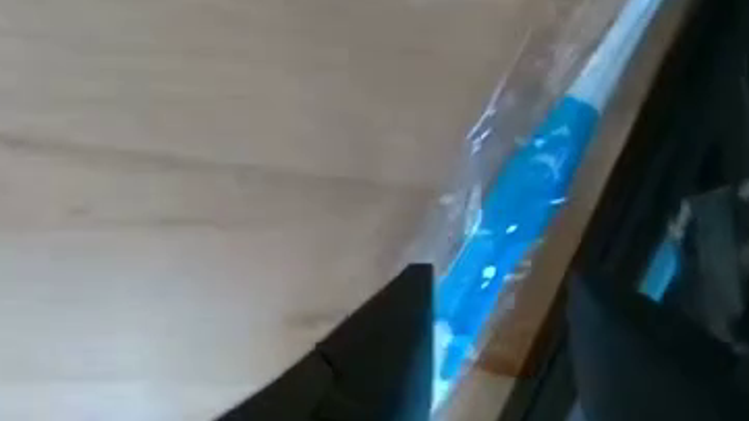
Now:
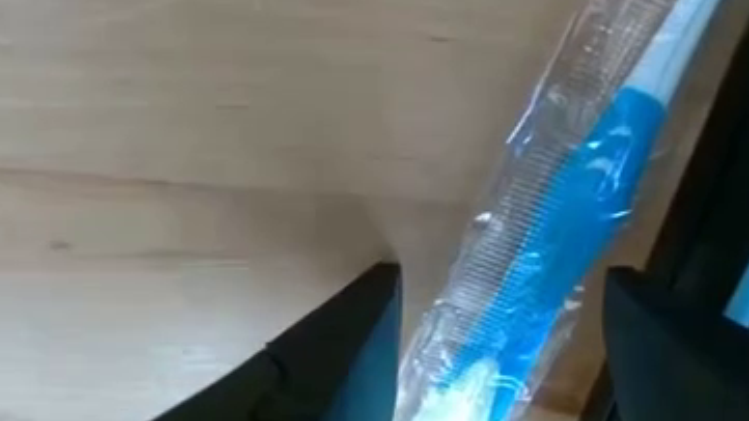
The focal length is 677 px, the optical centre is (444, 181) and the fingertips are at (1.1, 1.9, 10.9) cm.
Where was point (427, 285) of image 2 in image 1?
[389, 256]
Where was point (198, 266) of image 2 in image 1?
[192, 231]
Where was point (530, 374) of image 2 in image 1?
[476, 337]
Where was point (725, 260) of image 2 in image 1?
[642, 240]
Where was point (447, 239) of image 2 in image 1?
[410, 217]
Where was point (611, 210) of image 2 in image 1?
[551, 197]
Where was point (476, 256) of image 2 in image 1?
[437, 234]
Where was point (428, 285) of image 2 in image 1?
[390, 256]
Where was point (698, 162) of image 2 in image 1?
[624, 159]
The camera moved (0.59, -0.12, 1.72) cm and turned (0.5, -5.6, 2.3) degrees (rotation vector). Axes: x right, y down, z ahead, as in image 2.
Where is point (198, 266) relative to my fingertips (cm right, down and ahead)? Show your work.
In image 1: (192, 231)
Lens distortion: small
Corrected for the turn = (192, 231) rotated by (-0.5, 5.6, -2.3) degrees = (267, 244)
Disparity in x = 267 - 198 = 69 px
Pixels from centre = 267 - 444 = -177 px
Depth = (focal length · move right - pixels from centre · move ahead) / disparity = (677 · 0.59 - (-177) · 1.72) / 69 = (399.43 - (-304.44)) / 69 = 703.87 / 69 = 10.2 cm
Right of the camera = (x - centre x) · depth / focal length = (198 - 444) · 10.2 / 677 = -3.7 cm
Down from the camera = (y - centre y) · depth / focal length = (266 - 181) · 10.2 / 677 = 1.3 cm
Offset = (right, down, depth) - fingertips = (-3.7, 1.3, 10.2) - (1.1, 1.9, 10.9) = (-4.8, -0.6, -0.7) cm
Between the fingers? maybe
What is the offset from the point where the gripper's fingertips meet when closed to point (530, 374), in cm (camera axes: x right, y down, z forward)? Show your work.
In image 1: (476, 337)
Lens distortion: small
Corrected for the turn = (476, 337) rotated by (-0.5, 5.6, -2.3) degrees = (549, 342)
Disparity in y = 342 - 374 = -32 px
Pixels from centre = 342 - 181 = 161 px
Depth = (focal length · move down - pixels from centre · move ahead) / disparity = (677 · (-0.12) - 161 · 1.72) / (-32) = (-81.24 - 276.92) / (-32) = -358.16 / (-32) = 11.2 cm
Right of the camera = (x - centre x) · depth / focal length = (530 - 444) · 11.2 / 677 = 1.4 cm
Down from the camera = (y - centre y) · depth / focal length = (374 - 181) · 11.2 / 677 = 3.2 cm
Offset = (right, down, depth) - fingertips = (1.4, 3.2, 11.2) - (1.1, 1.9, 10.9) = (0.3, 1.3, 0.3) cm
Between the fingers? maybe
